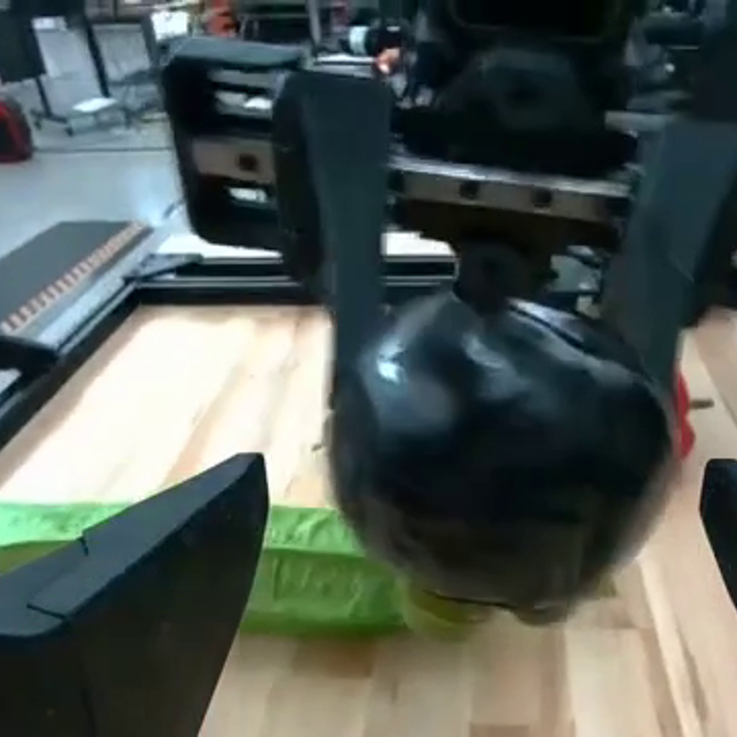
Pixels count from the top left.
Measured from the fingertips, the fruit near (x=496, y=461) is 1 cm away.
